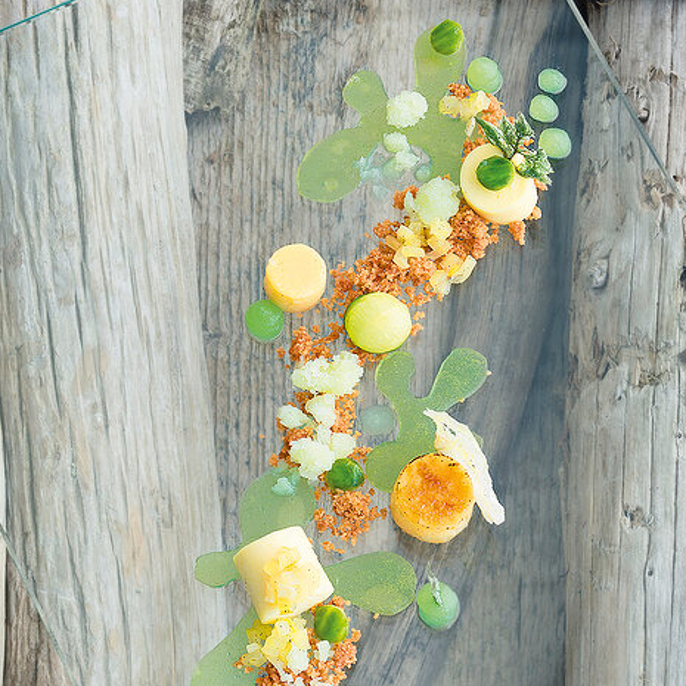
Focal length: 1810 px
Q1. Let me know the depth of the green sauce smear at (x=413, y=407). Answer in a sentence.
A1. The green sauce smear at (x=413, y=407) lies at roughly 468 mm from the camera.

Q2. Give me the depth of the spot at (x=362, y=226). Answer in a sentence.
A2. Along the camera's viewing axis, the spot at (x=362, y=226) is 480 mm out.

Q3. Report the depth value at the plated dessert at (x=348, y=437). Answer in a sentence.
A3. Relative to the camera, the plated dessert at (x=348, y=437) sits at a depth of 465 mm.

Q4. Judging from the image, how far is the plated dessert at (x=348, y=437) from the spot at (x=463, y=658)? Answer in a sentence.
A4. Measured in 3D, the distance from the plated dessert at (x=348, y=437) to the spot at (x=463, y=658) is 63 mm.

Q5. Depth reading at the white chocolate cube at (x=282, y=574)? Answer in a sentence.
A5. From the lens, the white chocolate cube at (x=282, y=574) is about 445 mm away.

